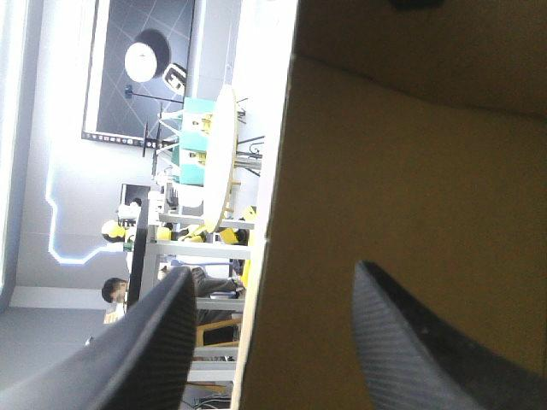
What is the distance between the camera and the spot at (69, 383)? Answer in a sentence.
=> From where the picture was taken, the spot at (69, 383) is about 0.065 m away.
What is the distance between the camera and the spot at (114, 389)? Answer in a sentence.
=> From where the picture was taken, the spot at (114, 389) is about 0.063 m away.
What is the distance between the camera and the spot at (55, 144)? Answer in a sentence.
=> From where the picture was taken, the spot at (55, 144) is about 4.240 m away.
